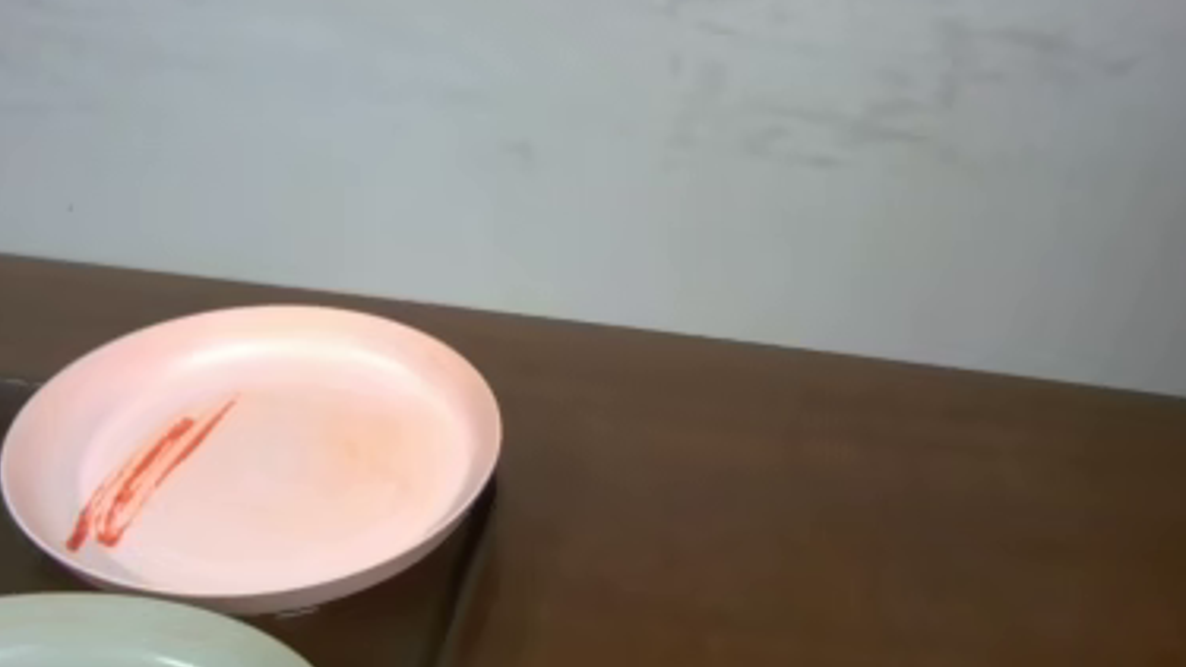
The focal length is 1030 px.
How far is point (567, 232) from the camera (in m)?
0.601
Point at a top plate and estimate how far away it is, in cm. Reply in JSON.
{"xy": [251, 453], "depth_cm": 44.4}
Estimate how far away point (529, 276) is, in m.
0.614
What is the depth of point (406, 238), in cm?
60.4
